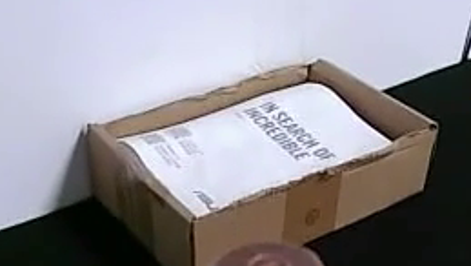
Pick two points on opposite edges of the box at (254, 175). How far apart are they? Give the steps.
True span ≈ 20.0 cm
Edges: (115, 216), (433, 123)
Span in pixels = √((433 - 115)² + (216 - 123)²) = 331 px
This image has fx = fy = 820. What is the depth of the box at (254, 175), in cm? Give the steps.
Depth = focal length × true span / span in pixels = 820 × 20.0 / 331 = 49.5 cm
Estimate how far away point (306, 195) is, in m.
0.457
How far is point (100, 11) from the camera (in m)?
0.436
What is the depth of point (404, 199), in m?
0.543
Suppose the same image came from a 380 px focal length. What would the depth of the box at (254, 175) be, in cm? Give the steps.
Depth = focal length × true span / span in pixels = 380 × 20.0 / 331 = 23.0 cm
